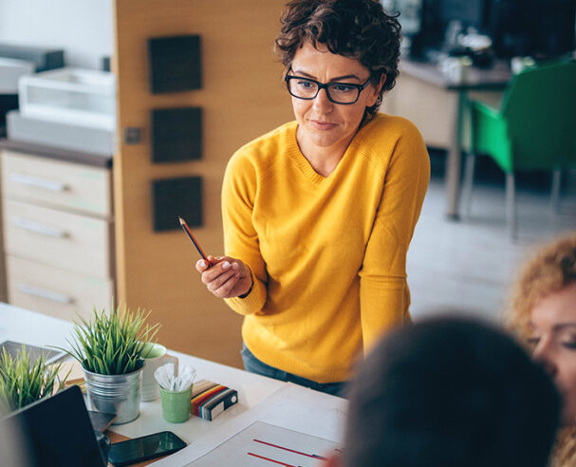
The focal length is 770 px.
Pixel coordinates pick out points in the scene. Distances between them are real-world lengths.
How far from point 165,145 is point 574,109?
262 centimetres

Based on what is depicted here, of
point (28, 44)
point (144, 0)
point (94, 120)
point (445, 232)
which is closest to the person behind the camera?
point (144, 0)

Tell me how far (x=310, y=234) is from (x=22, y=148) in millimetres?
1818

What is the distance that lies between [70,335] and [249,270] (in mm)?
449

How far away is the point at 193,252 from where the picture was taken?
2653 millimetres

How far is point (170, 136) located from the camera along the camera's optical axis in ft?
8.25

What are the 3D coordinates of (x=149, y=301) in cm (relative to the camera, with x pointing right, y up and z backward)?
(-48, -23, -262)

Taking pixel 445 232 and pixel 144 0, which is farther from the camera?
pixel 445 232

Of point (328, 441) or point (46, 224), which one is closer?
point (328, 441)

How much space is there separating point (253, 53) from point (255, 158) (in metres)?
1.11

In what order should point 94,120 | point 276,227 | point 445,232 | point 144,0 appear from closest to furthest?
point 276,227, point 144,0, point 94,120, point 445,232

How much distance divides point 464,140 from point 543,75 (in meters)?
0.85

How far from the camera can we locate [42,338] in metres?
1.64

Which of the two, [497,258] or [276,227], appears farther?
[497,258]

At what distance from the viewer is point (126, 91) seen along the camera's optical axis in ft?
8.01

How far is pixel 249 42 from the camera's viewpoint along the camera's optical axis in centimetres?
253

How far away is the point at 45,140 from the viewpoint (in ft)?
9.65

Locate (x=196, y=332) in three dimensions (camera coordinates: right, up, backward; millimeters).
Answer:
(-323, -351, -2707)

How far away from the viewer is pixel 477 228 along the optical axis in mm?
4720

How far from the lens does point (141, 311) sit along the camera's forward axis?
2.53 meters

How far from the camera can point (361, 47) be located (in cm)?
140

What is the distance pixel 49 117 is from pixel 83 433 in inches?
85.7

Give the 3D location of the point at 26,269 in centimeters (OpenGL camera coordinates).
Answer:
(-105, -14, -305)
